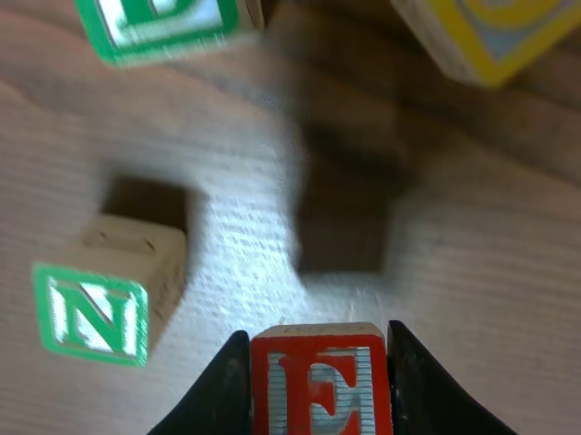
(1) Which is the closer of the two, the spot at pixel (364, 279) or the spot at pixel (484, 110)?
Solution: The spot at pixel (484, 110).
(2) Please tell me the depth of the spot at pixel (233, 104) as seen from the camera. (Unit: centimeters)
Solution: 10.9 centimetres.
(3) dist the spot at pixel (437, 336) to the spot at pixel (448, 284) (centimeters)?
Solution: 2.2 centimetres.
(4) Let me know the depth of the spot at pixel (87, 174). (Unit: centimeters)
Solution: 12.2 centimetres.
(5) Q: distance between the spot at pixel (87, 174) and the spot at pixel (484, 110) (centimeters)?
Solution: 11.7 centimetres.
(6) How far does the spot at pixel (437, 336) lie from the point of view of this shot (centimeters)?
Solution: 13.5 centimetres.
